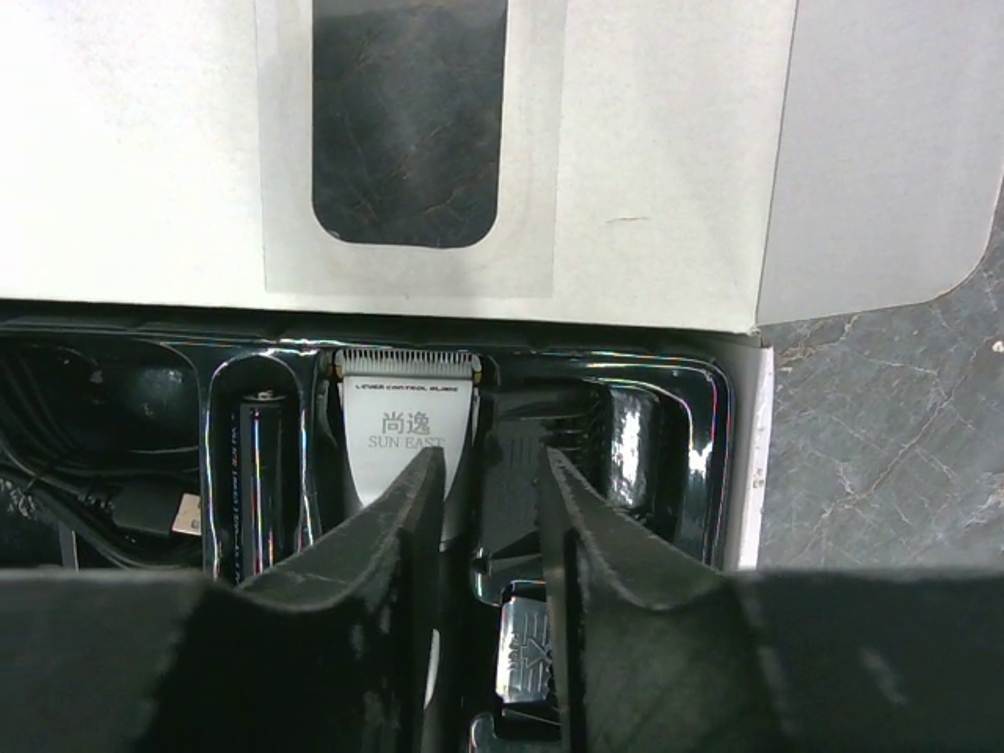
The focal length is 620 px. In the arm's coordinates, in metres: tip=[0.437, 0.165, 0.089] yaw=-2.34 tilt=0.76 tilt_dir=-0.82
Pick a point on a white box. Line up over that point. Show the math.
White box: pixel (723, 165)
Spot straight below the gripper: (487, 439)
Gap right in the image ≈ 0.059 m
Gap up in the image ≈ 0.073 m
Image right, in the arm's axes = (cos(yaw), sin(yaw)) = (cos(-2.34), sin(-2.34)) = (-0.696, -0.718)
Image up, in the arm's axes = (-sin(yaw), cos(yaw)) = (0.718, -0.696)
Move = gap right × image right + gap up × image up = 0.059 × (-0.696, -0.718) + 0.073 × (0.718, -0.696) = (0.011, -0.093) m
Goal = tip + move = (0.437, 0.165) + (0.011, -0.093) = (0.448, 0.072) m
Length of the move = √(0.011² + (-0.093)²) = 0.094 m
Lined up already (within 0.02 m)? 0.094 ≥ 0.02, so no
